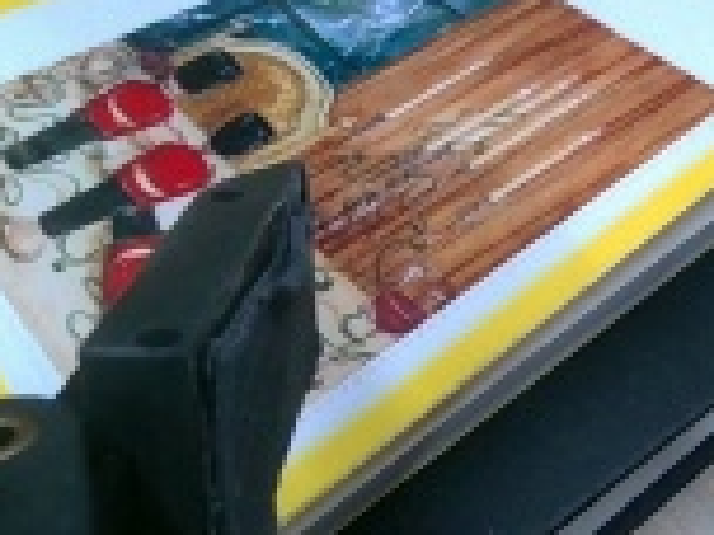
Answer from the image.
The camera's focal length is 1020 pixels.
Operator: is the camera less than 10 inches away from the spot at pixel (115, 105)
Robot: yes
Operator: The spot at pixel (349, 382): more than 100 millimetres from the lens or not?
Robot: yes
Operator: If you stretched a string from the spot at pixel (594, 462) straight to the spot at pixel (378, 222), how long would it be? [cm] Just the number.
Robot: 4.9
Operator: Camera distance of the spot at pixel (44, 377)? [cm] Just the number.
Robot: 14.1
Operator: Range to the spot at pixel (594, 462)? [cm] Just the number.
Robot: 15.4
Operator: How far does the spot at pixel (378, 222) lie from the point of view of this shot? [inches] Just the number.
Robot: 6.2
